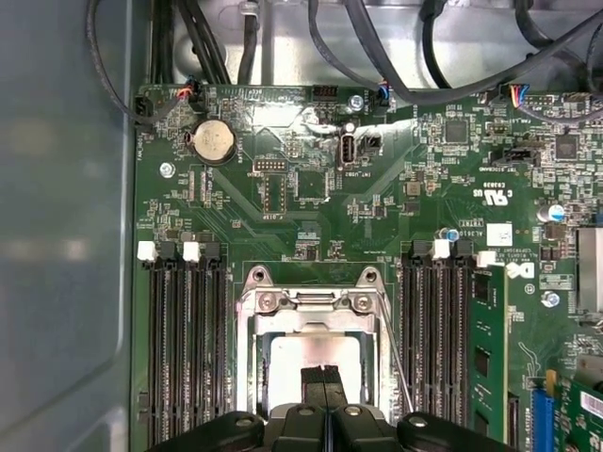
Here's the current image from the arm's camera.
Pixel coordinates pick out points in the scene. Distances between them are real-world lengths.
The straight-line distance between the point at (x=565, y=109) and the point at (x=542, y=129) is 0.017 meters.
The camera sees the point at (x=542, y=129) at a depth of 0.192 meters.
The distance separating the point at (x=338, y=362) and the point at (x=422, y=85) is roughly 0.152 meters.
